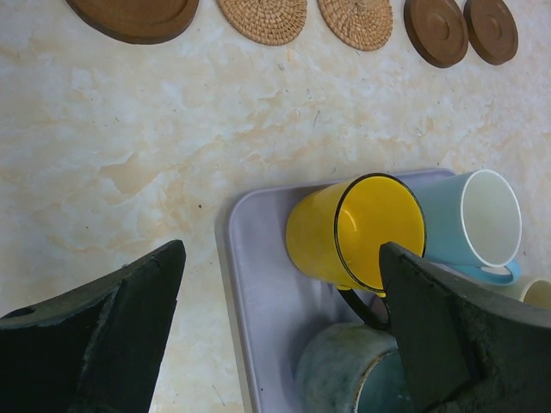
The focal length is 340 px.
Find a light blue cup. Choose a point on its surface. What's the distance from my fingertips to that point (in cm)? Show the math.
Where the fingertips would meet: at (282, 250), depth: about 14.9 cm
Light blue cup: at (471, 211), depth: about 32.0 cm
Ahead = object depth - fingertip depth = 32.0 - 14.9 = 17.1 cm
Right of the fingertips: about 18.3 cm
Down from the fingertips: about -1.5 cm
Straight-line distance = sqrt(ahead^2 + right^2 + down^2) = sqrt(17.1^2 + 18.3^2 + (-1.5)^2) = 25.1 cm
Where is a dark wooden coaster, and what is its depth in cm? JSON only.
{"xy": [435, 21], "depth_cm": 43.4}
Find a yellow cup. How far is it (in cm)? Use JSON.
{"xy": [330, 228], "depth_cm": 23.2}
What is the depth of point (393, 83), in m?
0.395
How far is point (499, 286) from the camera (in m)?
0.313
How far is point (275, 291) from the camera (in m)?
0.293
